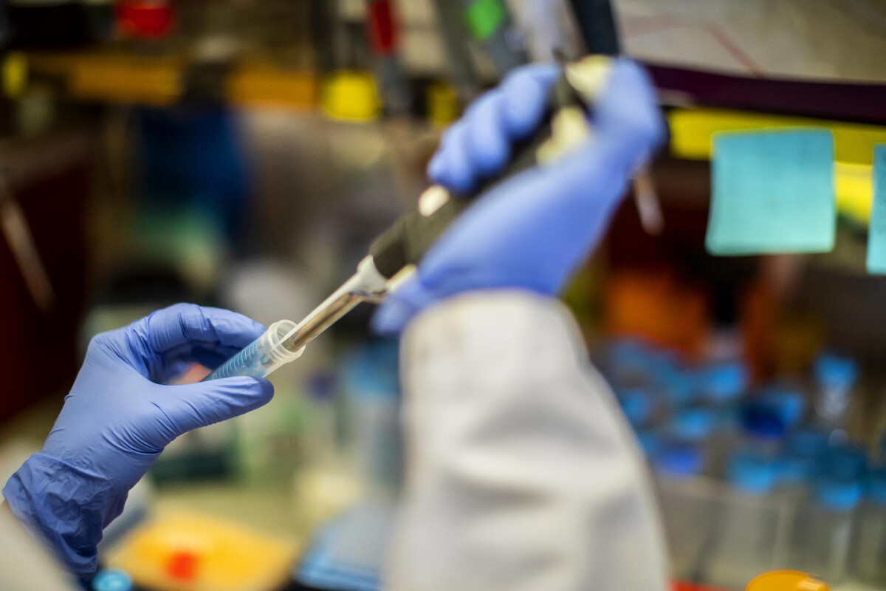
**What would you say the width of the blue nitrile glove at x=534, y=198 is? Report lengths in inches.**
3.2 in, roughly.

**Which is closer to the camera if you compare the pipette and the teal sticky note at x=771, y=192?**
It looks like the pipette is nearer.

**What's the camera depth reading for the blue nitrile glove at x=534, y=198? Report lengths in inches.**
I'd estimate 20.5 in.

